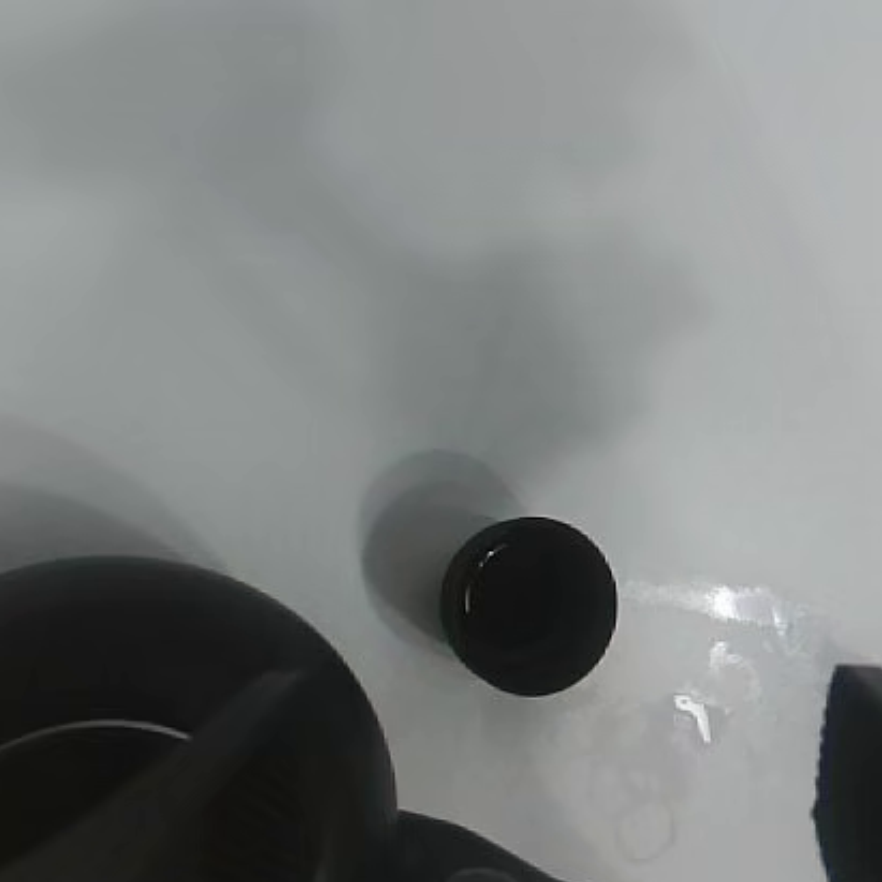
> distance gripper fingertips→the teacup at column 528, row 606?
0.185 metres
